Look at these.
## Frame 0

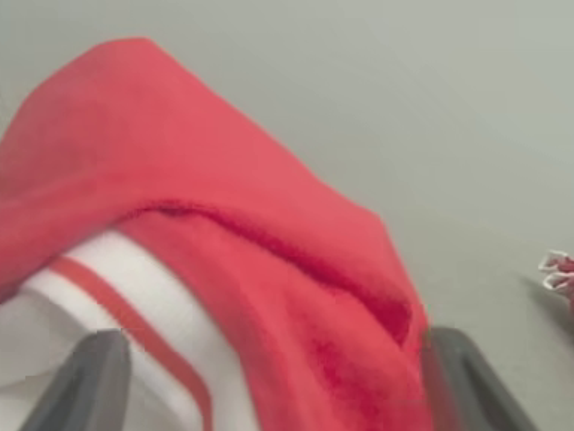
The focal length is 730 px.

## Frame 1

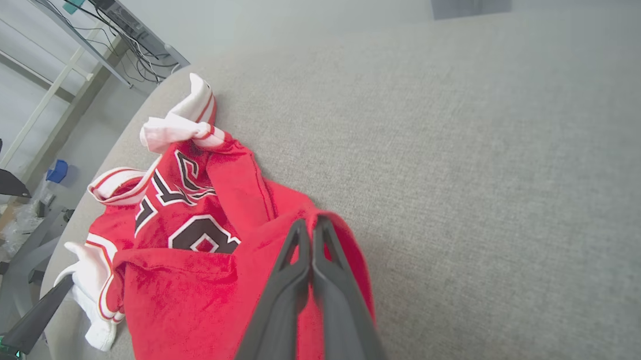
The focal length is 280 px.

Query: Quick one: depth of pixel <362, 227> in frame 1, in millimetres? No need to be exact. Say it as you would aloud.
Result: one hundred seventy-one millimetres
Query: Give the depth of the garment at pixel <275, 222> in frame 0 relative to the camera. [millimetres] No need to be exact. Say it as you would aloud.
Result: one hundred thirty-six millimetres
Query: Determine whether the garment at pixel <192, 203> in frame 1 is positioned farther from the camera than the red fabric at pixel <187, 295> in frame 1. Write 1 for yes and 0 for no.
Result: 1
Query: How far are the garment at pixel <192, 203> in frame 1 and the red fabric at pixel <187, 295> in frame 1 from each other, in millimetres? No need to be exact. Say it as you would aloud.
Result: sixty-seven millimetres
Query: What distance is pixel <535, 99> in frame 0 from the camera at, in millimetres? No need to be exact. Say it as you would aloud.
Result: eight hundred forty-six millimetres
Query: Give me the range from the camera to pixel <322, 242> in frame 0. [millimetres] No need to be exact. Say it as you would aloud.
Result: one hundred forty-six millimetres
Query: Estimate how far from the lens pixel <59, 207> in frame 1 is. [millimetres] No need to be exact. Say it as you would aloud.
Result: one thousand three hundred forty-five millimetres
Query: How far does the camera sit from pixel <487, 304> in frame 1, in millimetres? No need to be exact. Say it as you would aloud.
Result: one hundred twenty-five millimetres
